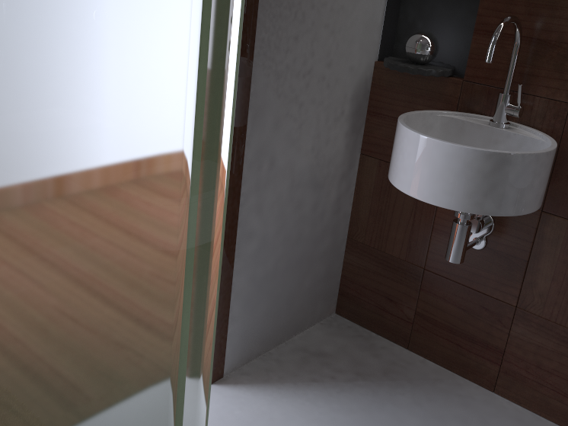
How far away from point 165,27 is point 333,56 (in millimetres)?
1543

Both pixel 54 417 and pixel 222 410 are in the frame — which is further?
pixel 222 410

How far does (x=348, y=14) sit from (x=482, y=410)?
1280mm

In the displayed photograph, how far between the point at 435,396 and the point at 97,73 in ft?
6.24

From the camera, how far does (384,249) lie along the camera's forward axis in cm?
237

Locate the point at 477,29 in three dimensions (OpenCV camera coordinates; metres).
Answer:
(0.56, -0.54, 1.98)

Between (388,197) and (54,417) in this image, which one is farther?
(388,197)

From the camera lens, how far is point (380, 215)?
2.35m

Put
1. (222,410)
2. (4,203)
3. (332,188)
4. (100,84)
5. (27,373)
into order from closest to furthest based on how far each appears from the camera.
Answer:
(4,203) → (100,84) → (27,373) → (222,410) → (332,188)

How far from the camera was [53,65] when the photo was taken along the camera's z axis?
48 cm

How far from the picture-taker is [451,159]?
66.2 inches

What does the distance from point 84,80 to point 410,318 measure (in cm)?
201

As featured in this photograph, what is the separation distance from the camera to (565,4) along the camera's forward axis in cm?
182

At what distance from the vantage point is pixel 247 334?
2.16 m

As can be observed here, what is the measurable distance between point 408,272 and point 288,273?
42 centimetres

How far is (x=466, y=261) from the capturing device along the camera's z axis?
2.18m

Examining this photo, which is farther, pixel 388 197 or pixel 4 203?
pixel 388 197

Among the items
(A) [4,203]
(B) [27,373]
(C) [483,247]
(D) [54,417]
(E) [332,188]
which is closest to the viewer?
(A) [4,203]

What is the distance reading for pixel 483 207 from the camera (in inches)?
67.0

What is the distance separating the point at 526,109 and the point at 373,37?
1.75ft

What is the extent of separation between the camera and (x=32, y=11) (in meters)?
0.45

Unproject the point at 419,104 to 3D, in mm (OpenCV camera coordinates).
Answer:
(428, -346, 2158)

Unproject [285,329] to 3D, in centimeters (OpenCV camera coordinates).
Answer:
(0, 40, 233)
